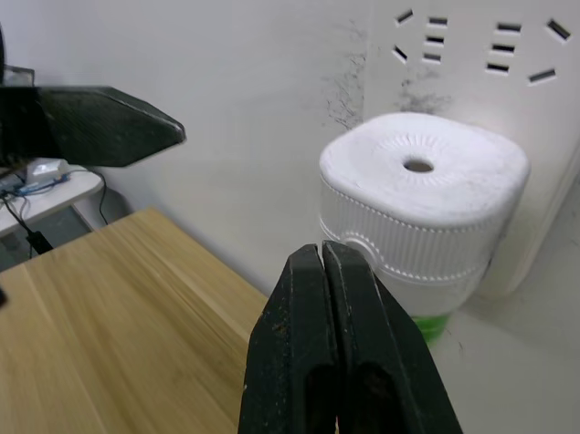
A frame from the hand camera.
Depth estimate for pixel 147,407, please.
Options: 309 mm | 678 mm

309 mm

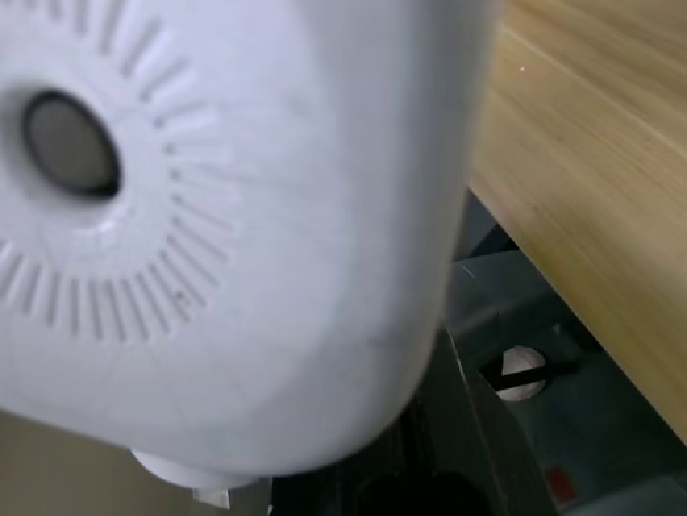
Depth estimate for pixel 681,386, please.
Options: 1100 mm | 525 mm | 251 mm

251 mm

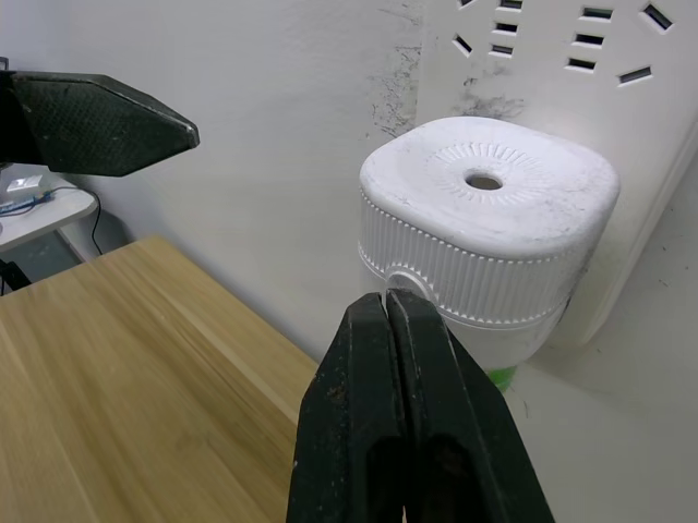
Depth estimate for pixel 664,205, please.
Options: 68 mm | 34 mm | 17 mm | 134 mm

134 mm

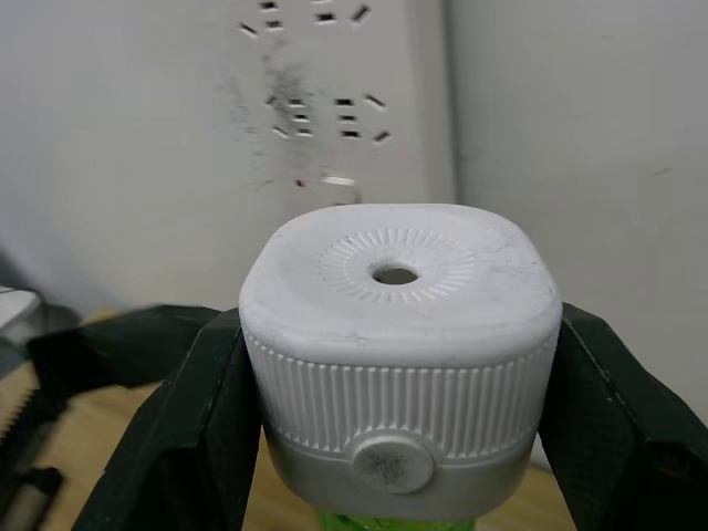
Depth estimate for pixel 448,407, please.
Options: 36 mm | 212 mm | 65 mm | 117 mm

65 mm

